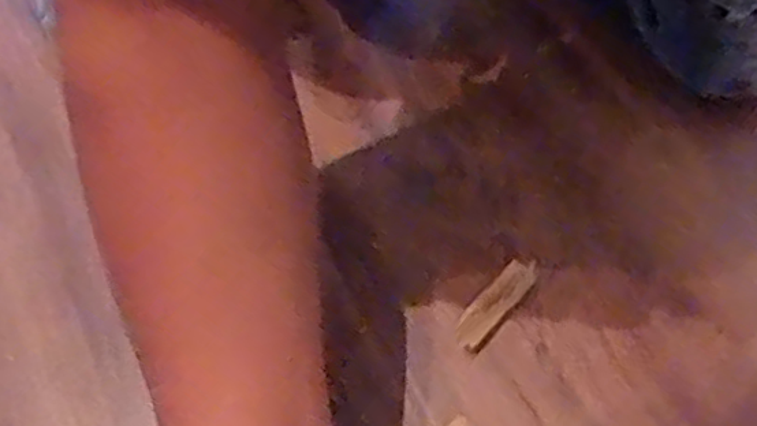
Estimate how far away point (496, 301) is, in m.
0.44
